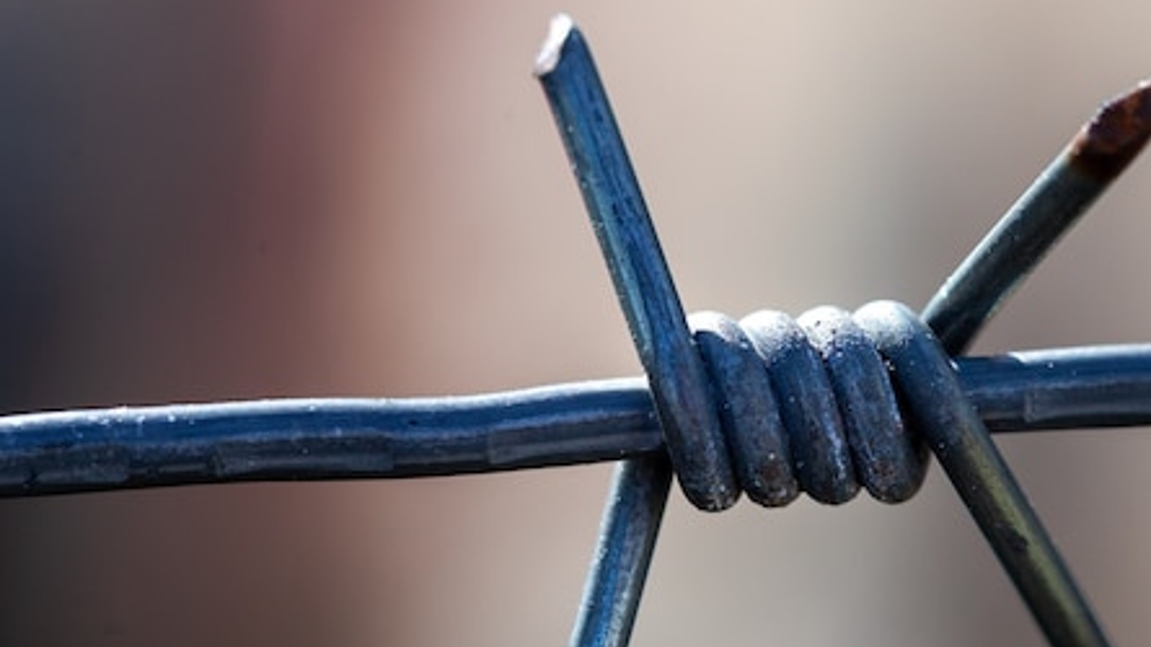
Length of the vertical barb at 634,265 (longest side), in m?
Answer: 0.017 meters
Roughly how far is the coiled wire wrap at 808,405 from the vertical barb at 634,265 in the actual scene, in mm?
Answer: 8 millimeters
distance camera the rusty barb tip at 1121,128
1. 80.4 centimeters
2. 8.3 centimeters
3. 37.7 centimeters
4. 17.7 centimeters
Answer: 2
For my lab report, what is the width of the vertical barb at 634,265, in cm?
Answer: 0.2 centimeters
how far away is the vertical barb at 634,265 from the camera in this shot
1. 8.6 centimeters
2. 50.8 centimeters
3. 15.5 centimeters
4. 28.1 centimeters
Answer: 1
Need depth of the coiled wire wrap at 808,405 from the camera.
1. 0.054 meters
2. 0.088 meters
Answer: 2
